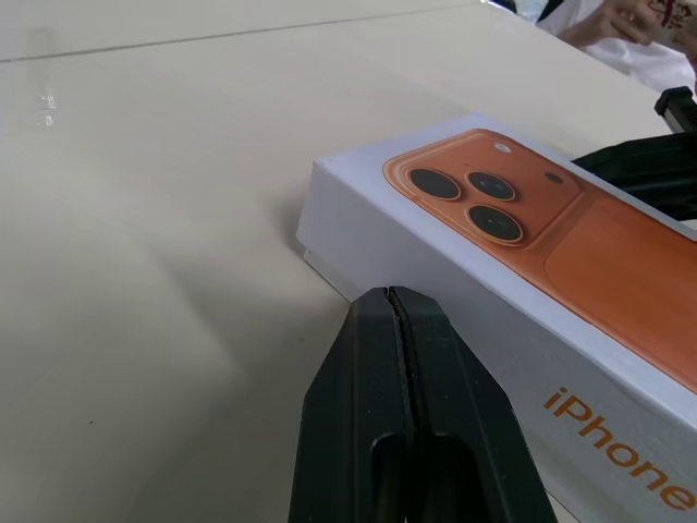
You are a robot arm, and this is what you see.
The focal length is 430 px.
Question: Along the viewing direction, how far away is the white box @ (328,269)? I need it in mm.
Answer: About 117 millimeters

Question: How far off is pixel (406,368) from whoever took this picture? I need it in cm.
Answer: About 6.7 centimeters

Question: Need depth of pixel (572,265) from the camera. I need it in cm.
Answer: About 10.3 centimeters

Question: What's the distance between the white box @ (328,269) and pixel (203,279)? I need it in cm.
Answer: About 3.3 centimeters

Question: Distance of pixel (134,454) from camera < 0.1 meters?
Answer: Yes

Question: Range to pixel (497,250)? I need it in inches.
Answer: About 3.9 inches

